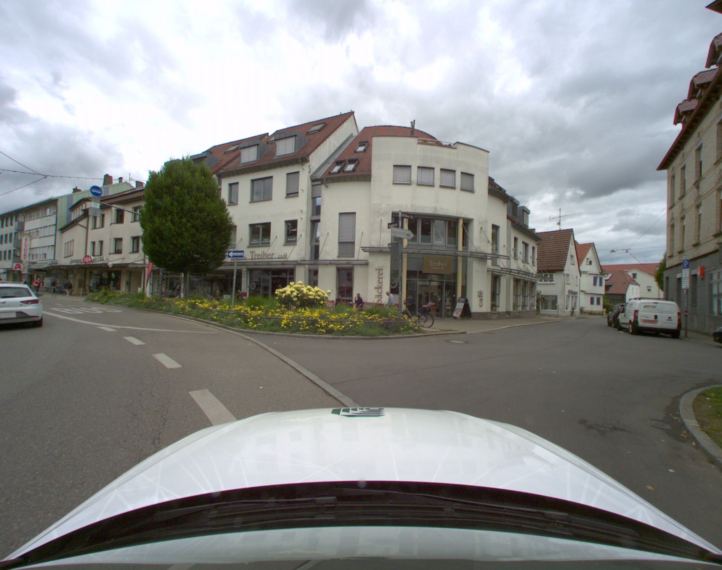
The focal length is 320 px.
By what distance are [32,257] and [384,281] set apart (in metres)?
53.3

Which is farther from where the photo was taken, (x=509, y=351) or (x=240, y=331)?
(x=240, y=331)

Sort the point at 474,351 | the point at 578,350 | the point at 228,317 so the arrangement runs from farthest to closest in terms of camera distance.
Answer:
the point at 228,317 > the point at 578,350 > the point at 474,351

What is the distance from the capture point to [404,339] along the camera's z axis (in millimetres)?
9810

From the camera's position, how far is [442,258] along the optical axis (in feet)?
63.5

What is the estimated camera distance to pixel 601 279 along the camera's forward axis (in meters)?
47.5

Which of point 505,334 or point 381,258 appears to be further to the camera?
point 381,258

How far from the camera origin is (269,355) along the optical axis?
6.75 m

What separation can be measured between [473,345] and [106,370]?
835cm

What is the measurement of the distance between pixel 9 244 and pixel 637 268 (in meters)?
117

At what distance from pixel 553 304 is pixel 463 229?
24.1 m

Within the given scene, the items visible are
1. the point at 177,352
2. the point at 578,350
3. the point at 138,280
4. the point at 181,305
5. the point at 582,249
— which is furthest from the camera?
the point at 582,249

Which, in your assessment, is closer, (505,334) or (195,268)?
(505,334)

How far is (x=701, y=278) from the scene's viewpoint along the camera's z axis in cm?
1694

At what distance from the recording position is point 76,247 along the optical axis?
33652 mm

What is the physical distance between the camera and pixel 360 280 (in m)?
19.6

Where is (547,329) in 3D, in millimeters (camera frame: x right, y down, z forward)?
(8938, 2101, 15651)

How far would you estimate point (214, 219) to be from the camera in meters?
17.9

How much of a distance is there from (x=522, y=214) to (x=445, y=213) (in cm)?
1254

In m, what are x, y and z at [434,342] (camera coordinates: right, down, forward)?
(2.16, 1.67, 9.52)

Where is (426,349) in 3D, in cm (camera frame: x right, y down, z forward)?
(166, 162, 824)

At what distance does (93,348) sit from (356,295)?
13809mm

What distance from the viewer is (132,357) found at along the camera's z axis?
250 inches
